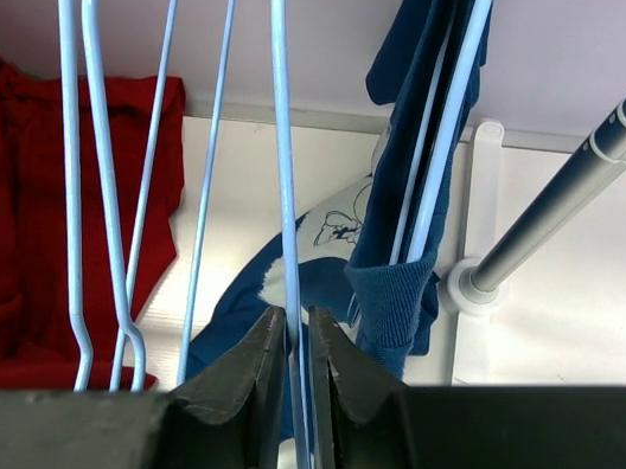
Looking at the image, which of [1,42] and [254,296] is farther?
[1,42]

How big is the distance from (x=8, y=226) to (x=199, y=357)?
203 mm

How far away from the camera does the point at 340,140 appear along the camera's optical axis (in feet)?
1.71

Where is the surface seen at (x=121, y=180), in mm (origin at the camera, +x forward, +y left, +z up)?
(485, 201, 57)

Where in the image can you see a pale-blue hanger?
(280, 147)

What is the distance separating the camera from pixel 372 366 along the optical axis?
0.307 feet

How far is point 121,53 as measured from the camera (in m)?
0.49

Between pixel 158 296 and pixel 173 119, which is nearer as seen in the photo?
pixel 158 296

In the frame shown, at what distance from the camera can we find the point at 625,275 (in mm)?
470

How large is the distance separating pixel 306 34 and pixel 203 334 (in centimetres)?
29.4

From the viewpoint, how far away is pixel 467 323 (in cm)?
42.8

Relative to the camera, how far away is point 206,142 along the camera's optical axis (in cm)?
51.5

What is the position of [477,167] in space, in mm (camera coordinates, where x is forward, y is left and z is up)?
(492, -170, 69)

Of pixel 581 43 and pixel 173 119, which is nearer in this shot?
pixel 581 43

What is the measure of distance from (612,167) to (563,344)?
0.886 ft

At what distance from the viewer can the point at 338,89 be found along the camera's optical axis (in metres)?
0.51

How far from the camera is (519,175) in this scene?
1.675ft

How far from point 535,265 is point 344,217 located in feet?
0.65
